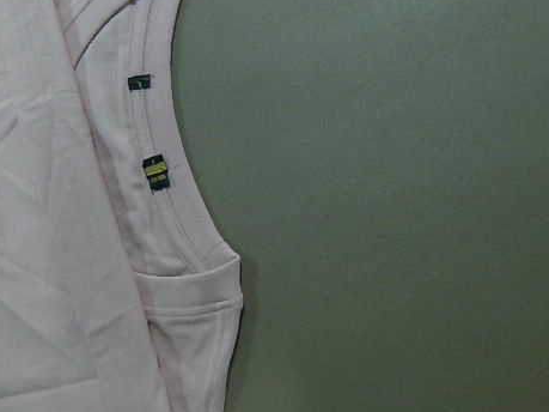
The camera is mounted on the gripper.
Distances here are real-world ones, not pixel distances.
range pixel <397, 186> to pixel <374, 385> - 95 mm
distance camera to pixel <397, 186> - 269 mm
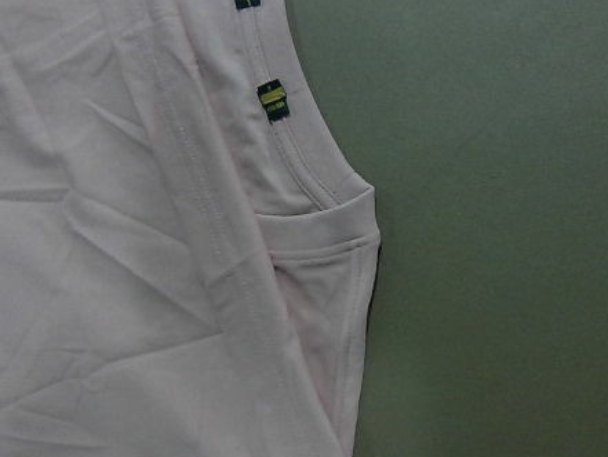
range pixel <443, 424> to pixel <393, 414> - 22 mm
distance camera to pixel <396, 195> - 281 mm
